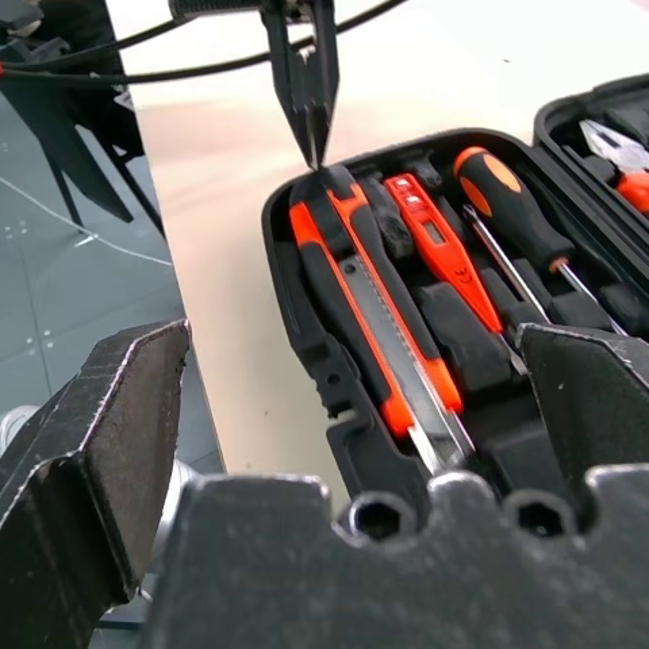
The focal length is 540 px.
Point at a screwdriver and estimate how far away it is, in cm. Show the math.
Position in the image: (492, 188)
Edges: (512, 243), (543, 215)
Size in the image = sqrt((543 - 512)^2 + (243 - 215)^2) = 42 px
Physical size: about 1.9 cm
Depth = focal length * physical size / size in the image = 540 * 1.9 / 42 = 24.4 cm
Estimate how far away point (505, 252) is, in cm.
24.5
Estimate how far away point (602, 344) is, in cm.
7.6
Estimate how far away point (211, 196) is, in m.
0.320
